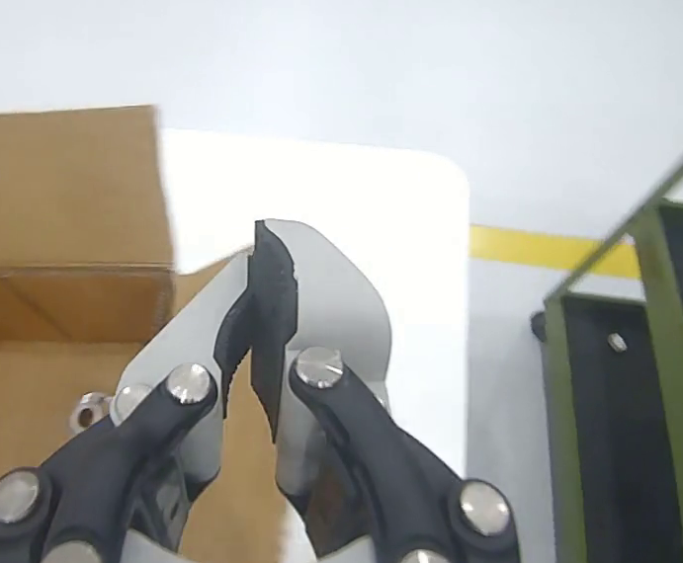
Please tell me the depth of the point at column 81, row 348 as seen from the camera. -> 46.8 cm
I'd like the distance from the camera to the point at column 510, row 265. -> 125.5 cm
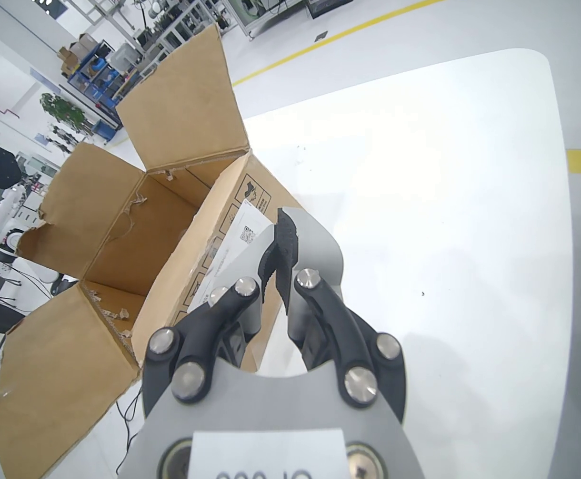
Please tell me the depth of the point at column 109, row 73 as seen from the camera. -> 406.3 cm
I'd like the distance from the camera to the point at column 135, row 419. -> 116.2 cm
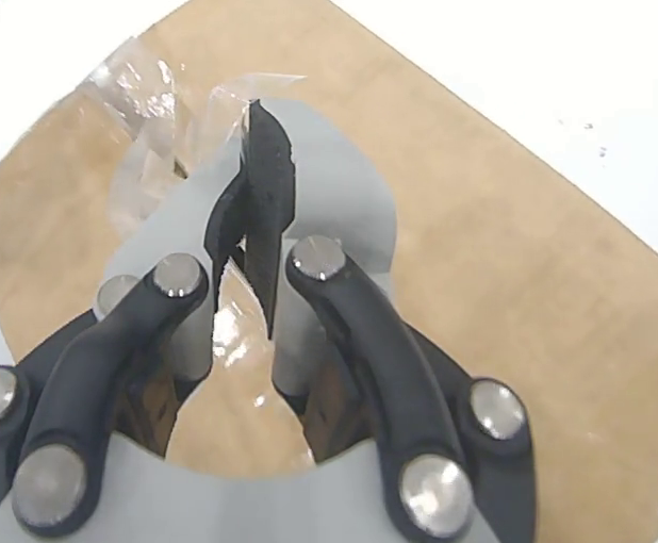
Please tell me the depth of the point at column 164, row 118 as seen from the camera. -> 25.0 cm
I'd like the distance from the camera to the point at column 263, row 34. -> 25.2 cm
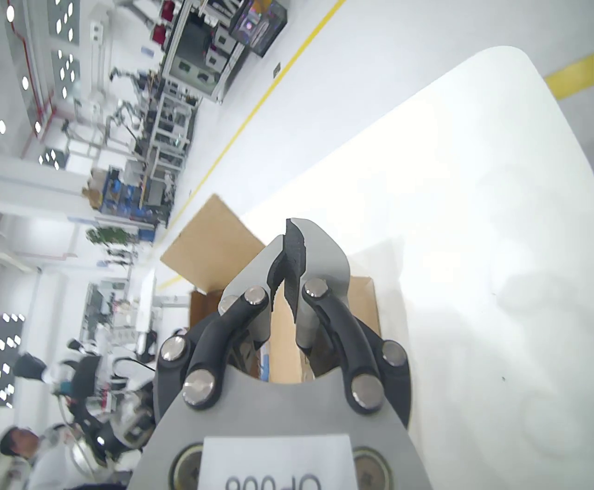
Please tell me the depth of the point at column 233, row 22 as seen from the camera. -> 209.4 cm
I'd like the distance from the camera to the point at column 163, row 103. -> 435.0 cm
